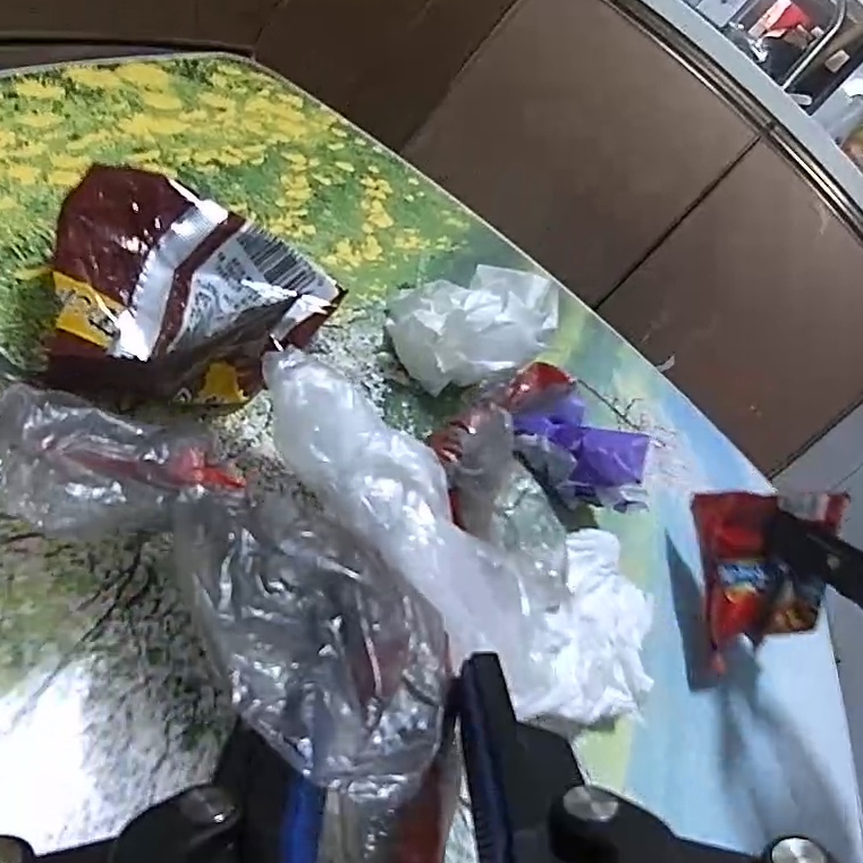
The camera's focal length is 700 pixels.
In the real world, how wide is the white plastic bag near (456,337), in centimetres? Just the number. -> 3.7
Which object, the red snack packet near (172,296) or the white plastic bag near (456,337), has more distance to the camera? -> white plastic bag
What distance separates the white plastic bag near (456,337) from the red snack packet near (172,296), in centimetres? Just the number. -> 11.9
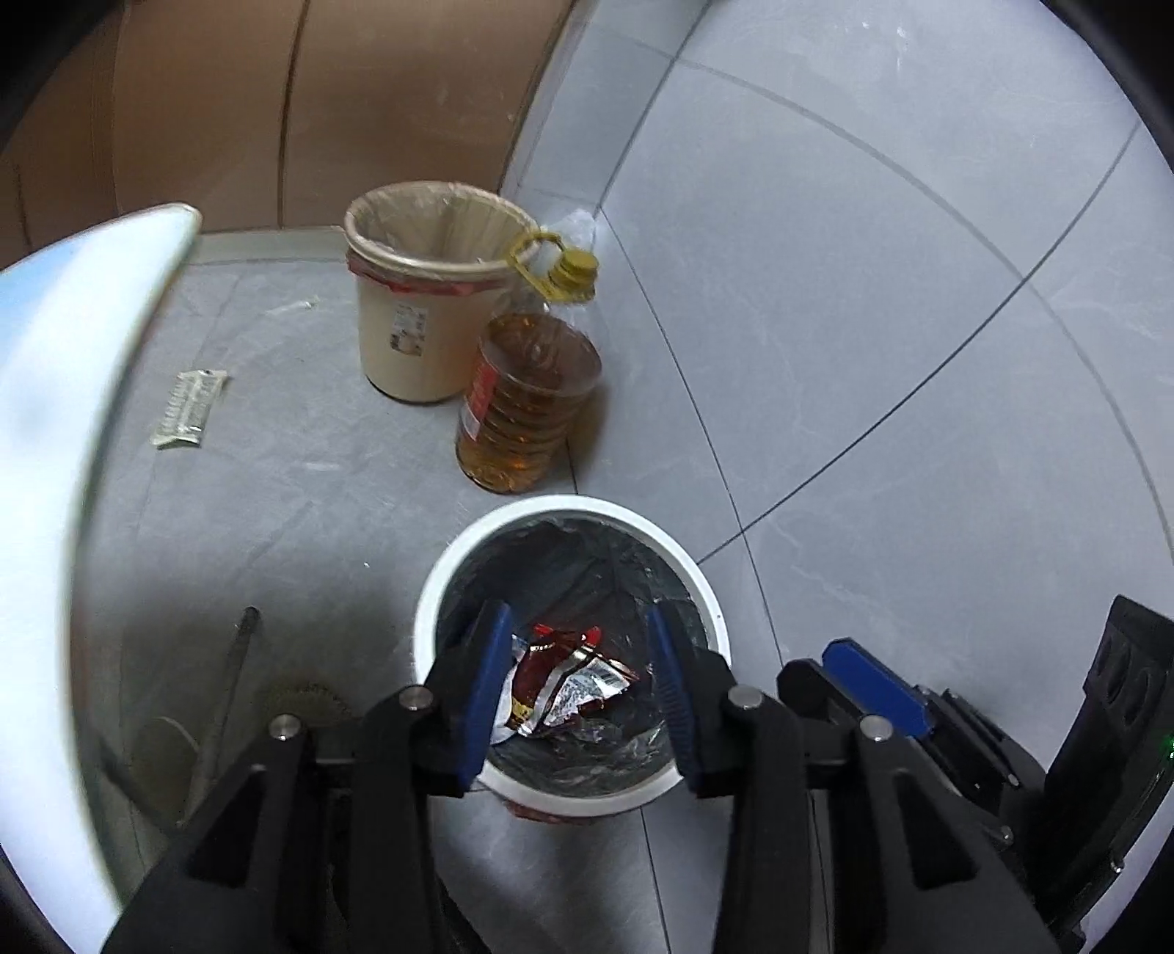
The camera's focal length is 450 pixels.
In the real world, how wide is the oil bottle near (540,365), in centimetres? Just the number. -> 14.3
